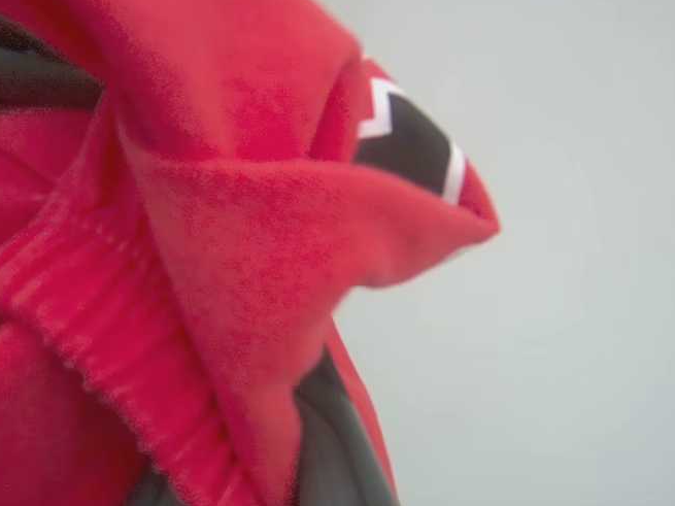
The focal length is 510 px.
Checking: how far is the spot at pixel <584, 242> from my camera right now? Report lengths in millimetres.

681 millimetres

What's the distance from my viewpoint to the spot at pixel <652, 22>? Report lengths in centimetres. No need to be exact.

65 centimetres

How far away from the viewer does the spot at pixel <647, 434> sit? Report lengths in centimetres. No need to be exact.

61 centimetres

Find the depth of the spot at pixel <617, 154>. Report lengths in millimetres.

672 millimetres

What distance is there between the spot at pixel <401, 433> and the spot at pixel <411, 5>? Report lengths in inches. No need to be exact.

25 inches

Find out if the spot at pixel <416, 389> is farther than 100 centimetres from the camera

no

